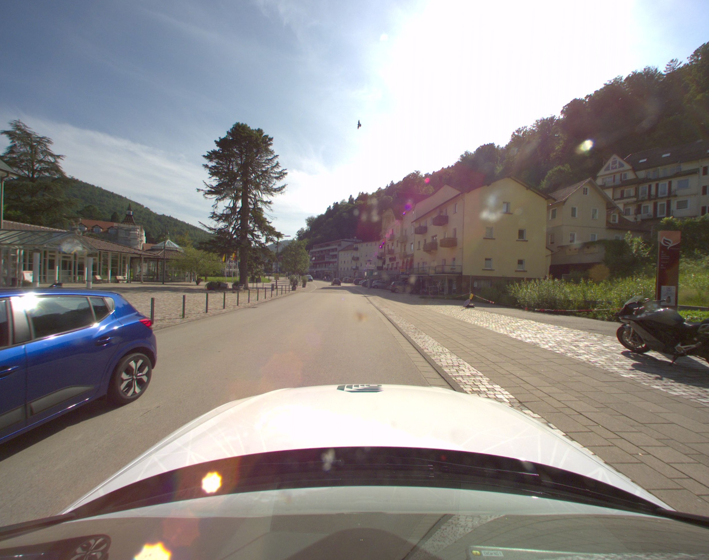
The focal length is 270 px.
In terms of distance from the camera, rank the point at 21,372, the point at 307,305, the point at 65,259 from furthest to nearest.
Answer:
the point at 65,259 → the point at 307,305 → the point at 21,372

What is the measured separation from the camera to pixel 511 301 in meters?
19.0

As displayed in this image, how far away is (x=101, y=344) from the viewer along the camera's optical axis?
122 inches

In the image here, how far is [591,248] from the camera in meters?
33.5

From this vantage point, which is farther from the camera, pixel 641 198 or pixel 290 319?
pixel 641 198

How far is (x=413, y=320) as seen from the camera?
1094 centimetres

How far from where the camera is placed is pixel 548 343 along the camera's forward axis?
6.65 meters

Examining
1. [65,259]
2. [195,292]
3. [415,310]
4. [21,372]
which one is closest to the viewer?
[21,372]

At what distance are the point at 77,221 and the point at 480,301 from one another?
5711 cm

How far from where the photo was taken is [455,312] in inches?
544

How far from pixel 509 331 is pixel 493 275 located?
27447mm

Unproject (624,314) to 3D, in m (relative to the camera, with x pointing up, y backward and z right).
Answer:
(-0.70, -5.57, 5.52)

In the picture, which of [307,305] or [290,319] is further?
[307,305]

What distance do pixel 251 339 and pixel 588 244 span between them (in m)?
41.2

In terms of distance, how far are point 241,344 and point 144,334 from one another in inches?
121

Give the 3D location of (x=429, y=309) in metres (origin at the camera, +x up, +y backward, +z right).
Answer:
(-1.65, -15.60, 4.29)

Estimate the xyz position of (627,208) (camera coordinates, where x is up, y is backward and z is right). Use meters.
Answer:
(12.29, -47.31, 47.31)

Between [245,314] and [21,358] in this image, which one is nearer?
[21,358]

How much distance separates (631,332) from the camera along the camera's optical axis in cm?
565

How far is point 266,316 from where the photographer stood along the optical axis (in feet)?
38.9

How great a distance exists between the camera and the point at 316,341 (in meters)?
7.02

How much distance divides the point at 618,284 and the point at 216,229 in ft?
106

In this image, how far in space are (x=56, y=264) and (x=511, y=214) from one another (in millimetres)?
45799
